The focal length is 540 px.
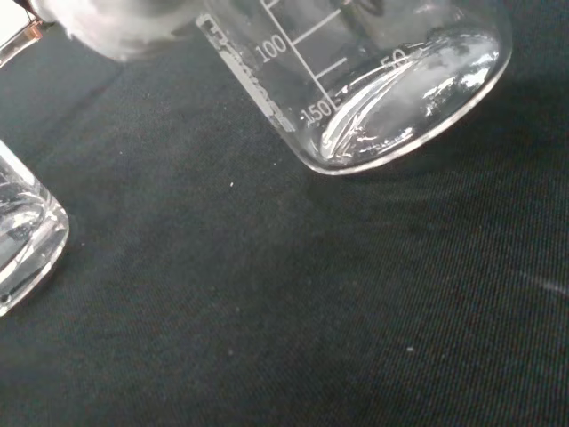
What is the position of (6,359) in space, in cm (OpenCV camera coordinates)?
(-8.0, 4.2, 15.7)

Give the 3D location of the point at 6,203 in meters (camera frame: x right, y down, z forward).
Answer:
(-0.094, -0.004, 0.183)

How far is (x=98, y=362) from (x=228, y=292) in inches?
1.47

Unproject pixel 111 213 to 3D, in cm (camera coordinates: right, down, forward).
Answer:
(-6.3, 0.0, 19.7)

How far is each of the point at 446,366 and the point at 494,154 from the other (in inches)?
2.32

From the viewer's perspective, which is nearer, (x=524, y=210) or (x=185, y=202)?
(x=524, y=210)

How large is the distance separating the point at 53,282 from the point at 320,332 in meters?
0.104

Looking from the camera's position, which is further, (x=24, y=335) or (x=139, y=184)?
(x=139, y=184)

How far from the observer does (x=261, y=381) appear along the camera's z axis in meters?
0.111

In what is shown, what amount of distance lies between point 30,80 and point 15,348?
318 millimetres

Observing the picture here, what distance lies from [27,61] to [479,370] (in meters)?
0.499

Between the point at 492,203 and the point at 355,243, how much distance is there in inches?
1.26

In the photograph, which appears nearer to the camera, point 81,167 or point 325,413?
point 325,413

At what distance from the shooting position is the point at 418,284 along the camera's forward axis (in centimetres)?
11.2

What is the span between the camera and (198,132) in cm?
21.7

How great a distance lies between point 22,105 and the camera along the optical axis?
372 mm

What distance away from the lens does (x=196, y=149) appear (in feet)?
0.677

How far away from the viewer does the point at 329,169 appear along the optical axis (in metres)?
0.153

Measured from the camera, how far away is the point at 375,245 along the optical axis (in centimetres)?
12.6

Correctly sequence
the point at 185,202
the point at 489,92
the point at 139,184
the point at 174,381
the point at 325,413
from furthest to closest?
the point at 139,184, the point at 185,202, the point at 489,92, the point at 174,381, the point at 325,413

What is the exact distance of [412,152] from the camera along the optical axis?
0.146 m

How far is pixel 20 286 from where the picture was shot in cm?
17.8

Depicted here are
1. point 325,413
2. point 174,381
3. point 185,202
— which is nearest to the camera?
point 325,413
